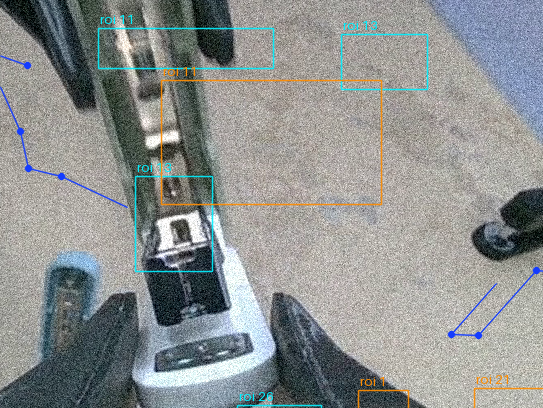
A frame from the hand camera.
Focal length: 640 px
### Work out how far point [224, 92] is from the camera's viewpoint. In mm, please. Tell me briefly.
From the viewpoint of this photo, point [224, 92] is 629 millimetres away.

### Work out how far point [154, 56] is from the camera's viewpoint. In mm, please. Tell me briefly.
Point [154, 56] lies at roughly 143 millimetres from the camera.

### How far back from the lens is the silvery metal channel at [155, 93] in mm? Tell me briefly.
Along the camera's viewing axis, the silvery metal channel at [155, 93] is 141 millimetres out.

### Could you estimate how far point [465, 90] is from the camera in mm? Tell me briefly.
In camera coordinates, point [465, 90] has a depth of 737 millimetres.

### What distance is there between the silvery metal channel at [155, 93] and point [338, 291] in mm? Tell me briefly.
Taking depth into account, the silvery metal channel at [155, 93] and point [338, 291] are 389 millimetres apart.

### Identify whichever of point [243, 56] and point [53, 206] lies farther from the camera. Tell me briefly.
For point [243, 56] versus point [53, 206], the deeper object is point [243, 56].

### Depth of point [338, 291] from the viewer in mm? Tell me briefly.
Along the camera's viewing axis, point [338, 291] is 511 millimetres out.

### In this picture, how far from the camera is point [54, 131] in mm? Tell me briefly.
Along the camera's viewing axis, point [54, 131] is 539 millimetres out.

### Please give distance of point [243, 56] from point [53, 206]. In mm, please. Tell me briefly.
Point [53, 206] lies at a distance from point [243, 56] of about 277 millimetres.

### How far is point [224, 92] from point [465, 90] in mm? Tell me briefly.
Point [465, 90] lies at a distance from point [224, 92] of about 282 millimetres.

